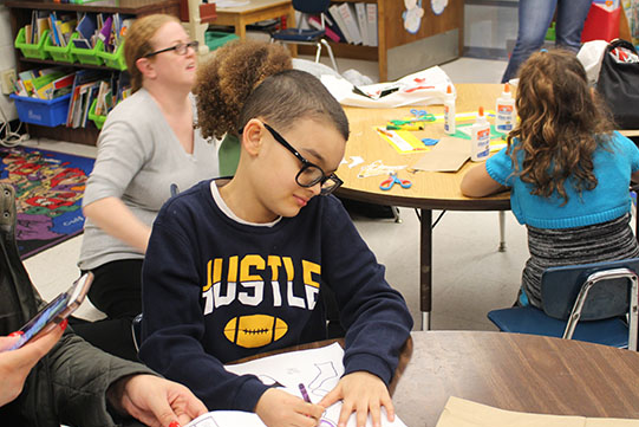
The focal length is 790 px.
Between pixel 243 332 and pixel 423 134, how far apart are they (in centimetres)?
155

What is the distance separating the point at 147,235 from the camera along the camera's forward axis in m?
2.25

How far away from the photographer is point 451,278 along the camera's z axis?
11.1 feet

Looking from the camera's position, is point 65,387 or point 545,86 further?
point 545,86

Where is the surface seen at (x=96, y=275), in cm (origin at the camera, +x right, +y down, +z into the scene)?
(-69, 19, 245)

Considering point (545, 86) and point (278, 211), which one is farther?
point (545, 86)

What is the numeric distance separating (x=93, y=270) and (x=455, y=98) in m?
1.53

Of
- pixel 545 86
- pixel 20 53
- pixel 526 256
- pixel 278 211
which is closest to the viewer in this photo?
pixel 278 211

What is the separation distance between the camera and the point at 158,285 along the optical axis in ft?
4.60

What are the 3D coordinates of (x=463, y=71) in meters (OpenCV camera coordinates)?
(1.18, -1.16, 6.46)

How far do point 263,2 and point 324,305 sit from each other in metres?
4.91

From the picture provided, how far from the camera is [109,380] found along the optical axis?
49.4 inches

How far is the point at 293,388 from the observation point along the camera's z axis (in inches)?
51.9

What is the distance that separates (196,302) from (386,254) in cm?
224

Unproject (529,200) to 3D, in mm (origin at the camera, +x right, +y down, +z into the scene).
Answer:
(583, -36, 2185)

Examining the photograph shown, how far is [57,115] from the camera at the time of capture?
5.14 metres

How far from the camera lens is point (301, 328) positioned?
1537 mm

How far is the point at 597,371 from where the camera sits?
4.26 feet

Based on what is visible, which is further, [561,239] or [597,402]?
[561,239]

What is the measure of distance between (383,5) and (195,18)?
74.1 inches

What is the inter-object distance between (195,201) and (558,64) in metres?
1.18

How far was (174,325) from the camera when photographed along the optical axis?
139cm

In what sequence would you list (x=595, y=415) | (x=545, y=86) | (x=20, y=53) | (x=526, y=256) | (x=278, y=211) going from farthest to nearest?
(x=20, y=53) > (x=526, y=256) > (x=545, y=86) > (x=278, y=211) > (x=595, y=415)
